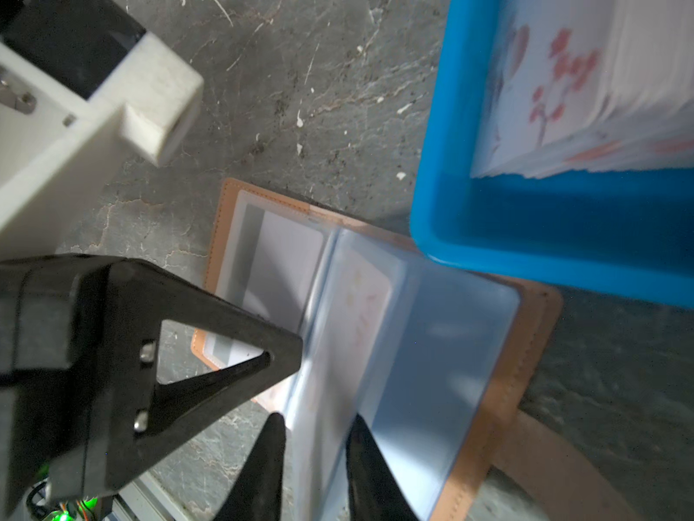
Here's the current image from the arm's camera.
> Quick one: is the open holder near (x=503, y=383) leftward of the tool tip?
no
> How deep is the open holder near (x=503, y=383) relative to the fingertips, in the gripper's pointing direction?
12 mm
